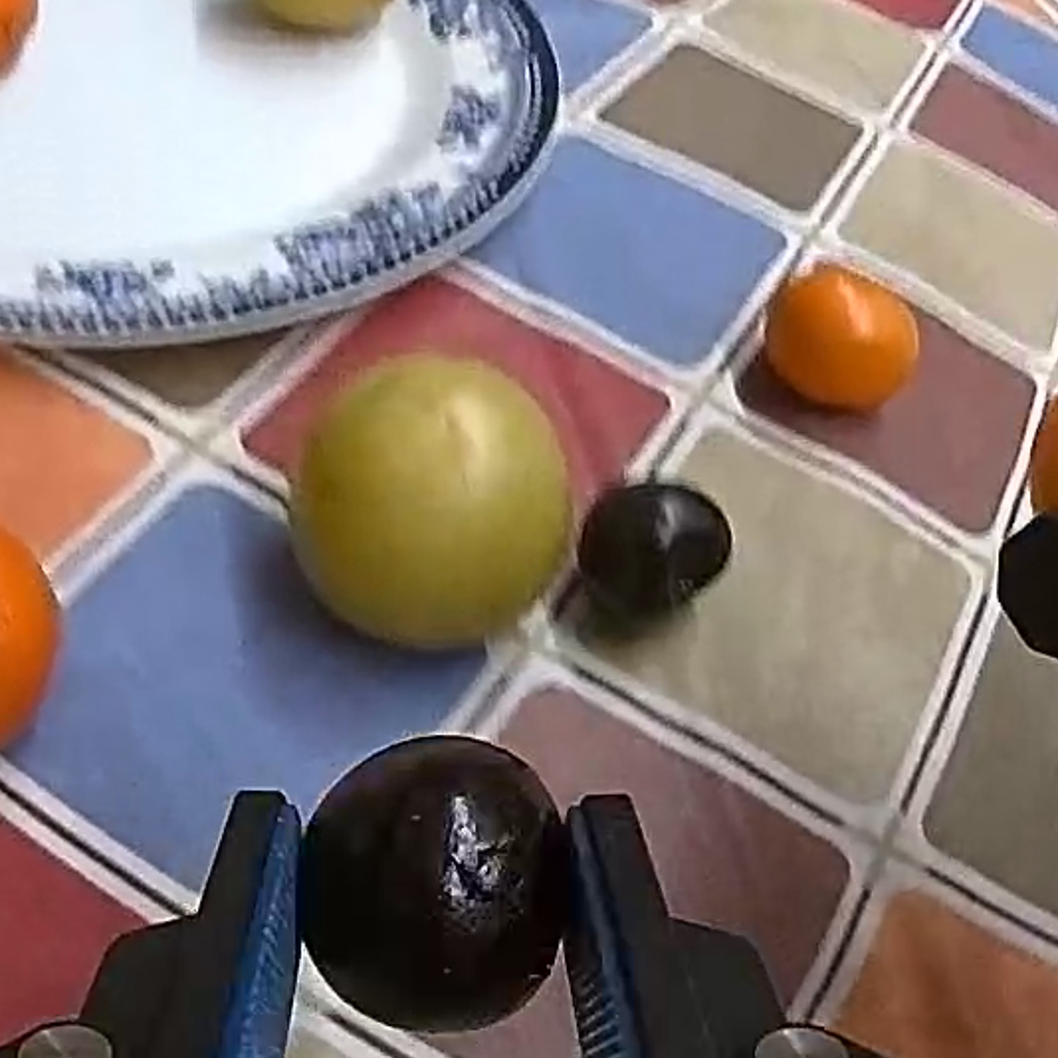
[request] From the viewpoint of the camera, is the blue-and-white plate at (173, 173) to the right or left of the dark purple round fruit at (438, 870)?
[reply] Left
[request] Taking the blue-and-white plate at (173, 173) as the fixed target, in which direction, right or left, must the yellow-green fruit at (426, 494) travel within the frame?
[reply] Left
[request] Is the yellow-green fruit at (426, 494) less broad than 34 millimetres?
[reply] No
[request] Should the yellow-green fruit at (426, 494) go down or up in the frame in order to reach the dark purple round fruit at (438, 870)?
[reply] Down
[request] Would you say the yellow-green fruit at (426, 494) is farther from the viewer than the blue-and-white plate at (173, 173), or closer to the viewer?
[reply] Closer
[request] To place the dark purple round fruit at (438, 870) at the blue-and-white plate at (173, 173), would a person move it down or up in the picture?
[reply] Up
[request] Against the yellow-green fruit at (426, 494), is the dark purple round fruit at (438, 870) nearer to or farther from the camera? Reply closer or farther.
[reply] Closer
